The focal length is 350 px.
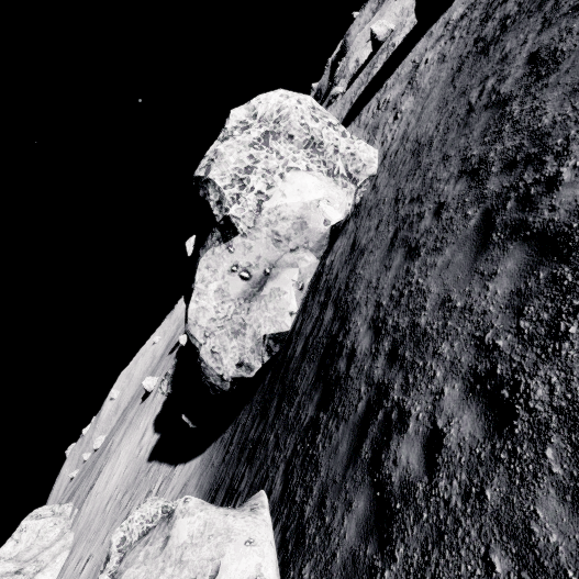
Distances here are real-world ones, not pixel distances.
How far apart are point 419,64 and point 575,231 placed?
71.7 ft

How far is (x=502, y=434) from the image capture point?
3.76 metres

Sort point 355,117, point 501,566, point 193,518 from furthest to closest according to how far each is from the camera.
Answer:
point 355,117
point 193,518
point 501,566

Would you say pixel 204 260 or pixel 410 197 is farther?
pixel 204 260

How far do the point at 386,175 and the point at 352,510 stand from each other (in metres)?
13.4

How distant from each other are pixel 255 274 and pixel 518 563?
13463 millimetres

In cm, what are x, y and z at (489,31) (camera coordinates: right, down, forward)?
(733, -950, 1306)

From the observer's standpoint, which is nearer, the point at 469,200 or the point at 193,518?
the point at 193,518

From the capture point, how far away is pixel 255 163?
14943 millimetres

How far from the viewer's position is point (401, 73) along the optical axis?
24.4m

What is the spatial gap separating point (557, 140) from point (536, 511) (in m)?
5.46

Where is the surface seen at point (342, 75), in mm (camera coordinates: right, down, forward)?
(7358, -30128, 49301)

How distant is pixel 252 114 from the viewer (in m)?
15.4

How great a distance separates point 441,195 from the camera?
29.2 ft

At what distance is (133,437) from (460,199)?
44.9 meters

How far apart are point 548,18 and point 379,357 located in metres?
9.38

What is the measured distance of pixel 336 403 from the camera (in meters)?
8.02

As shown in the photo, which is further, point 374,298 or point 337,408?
point 374,298

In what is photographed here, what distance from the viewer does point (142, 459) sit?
35.4 metres

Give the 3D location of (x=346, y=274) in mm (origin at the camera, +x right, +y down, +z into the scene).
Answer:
(2105, -581, 13112)

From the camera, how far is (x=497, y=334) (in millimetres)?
4607

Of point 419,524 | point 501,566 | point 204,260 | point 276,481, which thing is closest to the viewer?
point 501,566

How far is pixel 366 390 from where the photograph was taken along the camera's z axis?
704 cm
